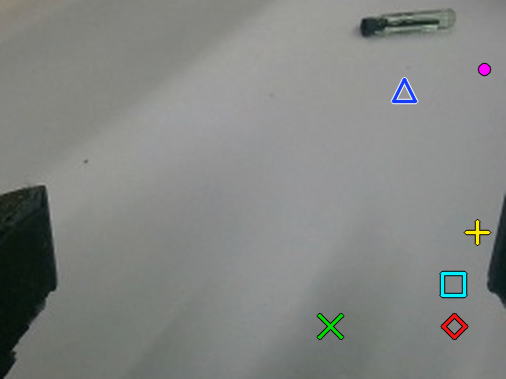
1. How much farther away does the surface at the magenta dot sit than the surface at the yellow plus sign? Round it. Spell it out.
Six centimetres
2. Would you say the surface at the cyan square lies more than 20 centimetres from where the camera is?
Nope
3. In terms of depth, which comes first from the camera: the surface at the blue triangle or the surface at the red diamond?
The surface at the red diamond
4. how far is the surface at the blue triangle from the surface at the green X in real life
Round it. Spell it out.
Twelve centimetres
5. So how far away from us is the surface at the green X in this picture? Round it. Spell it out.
Fourteen centimetres
